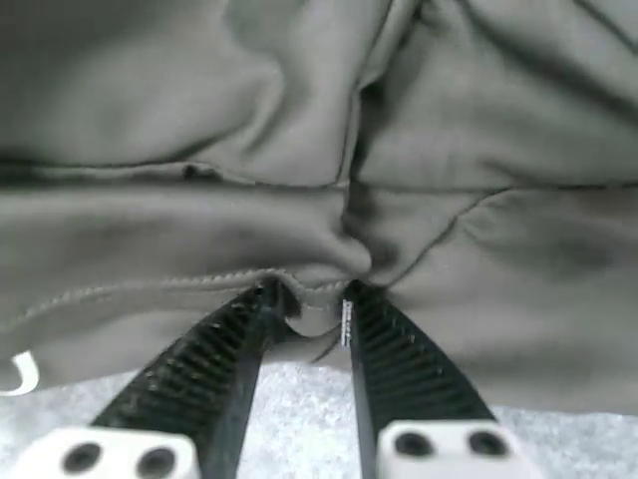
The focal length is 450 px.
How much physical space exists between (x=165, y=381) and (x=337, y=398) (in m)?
0.075

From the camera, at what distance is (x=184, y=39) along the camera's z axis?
4.33 inches

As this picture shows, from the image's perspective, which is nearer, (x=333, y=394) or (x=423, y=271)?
(x=423, y=271)

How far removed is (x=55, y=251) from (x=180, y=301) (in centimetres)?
3.6

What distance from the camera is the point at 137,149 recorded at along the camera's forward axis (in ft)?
0.383

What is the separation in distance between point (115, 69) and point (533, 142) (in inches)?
4.10

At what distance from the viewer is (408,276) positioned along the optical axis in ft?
0.411

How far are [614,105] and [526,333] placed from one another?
0.204 feet

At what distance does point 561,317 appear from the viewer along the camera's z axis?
0.408 feet

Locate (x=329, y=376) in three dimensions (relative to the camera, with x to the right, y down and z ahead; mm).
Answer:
(5, 47, 148)

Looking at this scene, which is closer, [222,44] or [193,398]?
[193,398]

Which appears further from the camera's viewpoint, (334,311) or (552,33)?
(334,311)

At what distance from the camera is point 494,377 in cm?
13.0

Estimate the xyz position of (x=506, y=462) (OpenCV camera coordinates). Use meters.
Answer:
(0.031, 0.037, 0.073)

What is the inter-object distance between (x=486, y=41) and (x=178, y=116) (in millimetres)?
75

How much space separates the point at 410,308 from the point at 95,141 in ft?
0.313

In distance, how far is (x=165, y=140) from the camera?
0.115 meters

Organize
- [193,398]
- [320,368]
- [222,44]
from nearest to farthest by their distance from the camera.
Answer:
[193,398]
[222,44]
[320,368]

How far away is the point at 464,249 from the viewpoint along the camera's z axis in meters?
0.123

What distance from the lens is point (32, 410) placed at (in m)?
0.159

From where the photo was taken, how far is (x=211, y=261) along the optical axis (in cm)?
12.6

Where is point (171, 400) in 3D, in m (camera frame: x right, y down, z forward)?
(-0.027, 0.032, 0.087)

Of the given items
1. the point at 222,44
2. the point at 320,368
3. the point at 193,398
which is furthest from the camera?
the point at 320,368
